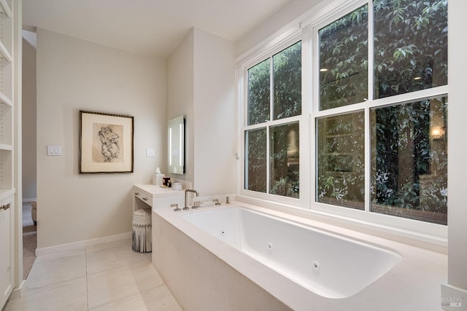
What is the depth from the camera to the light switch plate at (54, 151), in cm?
251.4
